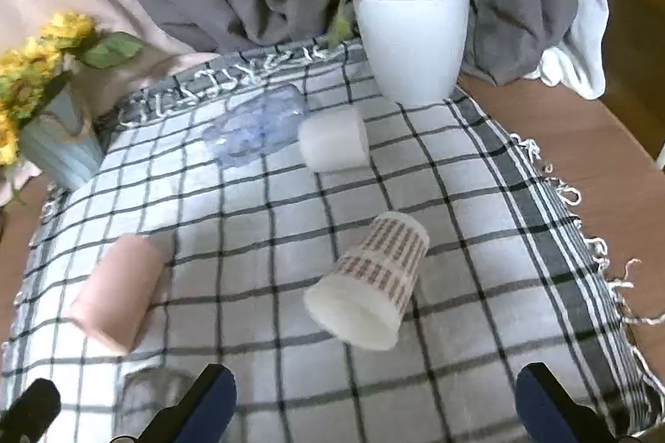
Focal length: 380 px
the houndstooth paper cup near [360, 302] measured width: 58 millimeters
the houndstooth paper cup near [360, 302] depth: 245 millimeters
foreground pick, the cloth near [336, 430] vs the white plant pot near [412, 37]: the cloth
max dimension of the houndstooth paper cup near [360, 302]: 106 millimeters
